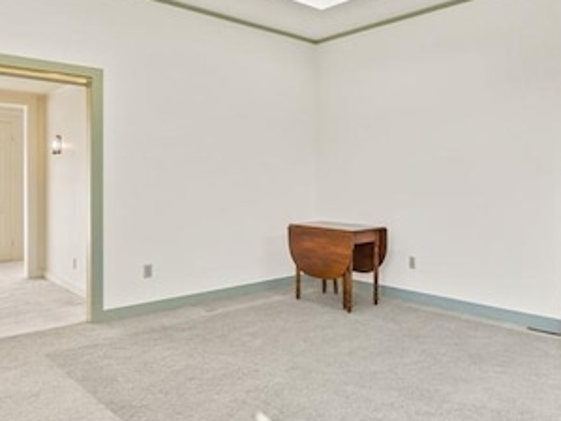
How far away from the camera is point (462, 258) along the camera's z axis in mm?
4230

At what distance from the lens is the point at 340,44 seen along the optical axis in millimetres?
5343

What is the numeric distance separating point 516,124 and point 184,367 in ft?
9.68

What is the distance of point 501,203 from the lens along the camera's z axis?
3.91m

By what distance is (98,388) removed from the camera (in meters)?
3.07

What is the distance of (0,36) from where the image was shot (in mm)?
3916

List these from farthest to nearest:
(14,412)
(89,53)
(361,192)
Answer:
(361,192) > (89,53) > (14,412)

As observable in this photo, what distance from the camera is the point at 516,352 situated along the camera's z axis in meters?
3.24

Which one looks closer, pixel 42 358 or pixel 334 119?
pixel 42 358

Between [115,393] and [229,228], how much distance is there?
2.30m

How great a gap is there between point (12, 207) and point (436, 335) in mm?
6464

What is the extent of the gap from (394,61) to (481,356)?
2848mm

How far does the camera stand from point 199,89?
4.83 m

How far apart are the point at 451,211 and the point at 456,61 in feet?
4.26

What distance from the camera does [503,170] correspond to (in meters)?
3.89

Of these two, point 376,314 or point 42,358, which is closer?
point 42,358

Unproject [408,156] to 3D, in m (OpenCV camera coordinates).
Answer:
(1.22, -0.51, 4.68)

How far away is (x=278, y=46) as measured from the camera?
17.5 feet

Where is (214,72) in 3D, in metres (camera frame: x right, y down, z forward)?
(-0.56, -1.28, 4.91)

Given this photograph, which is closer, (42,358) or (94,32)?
(42,358)

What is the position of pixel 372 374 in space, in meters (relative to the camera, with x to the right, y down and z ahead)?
(0.56, 0.97, 3.02)

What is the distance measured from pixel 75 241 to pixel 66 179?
0.71 m

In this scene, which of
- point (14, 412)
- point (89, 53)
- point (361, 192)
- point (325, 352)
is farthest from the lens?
point (361, 192)
